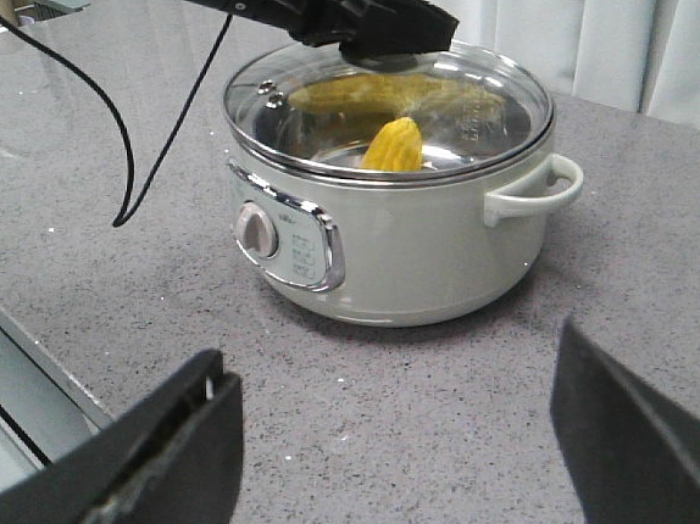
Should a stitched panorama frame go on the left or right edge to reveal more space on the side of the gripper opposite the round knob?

right

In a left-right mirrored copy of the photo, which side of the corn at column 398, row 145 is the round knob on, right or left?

right

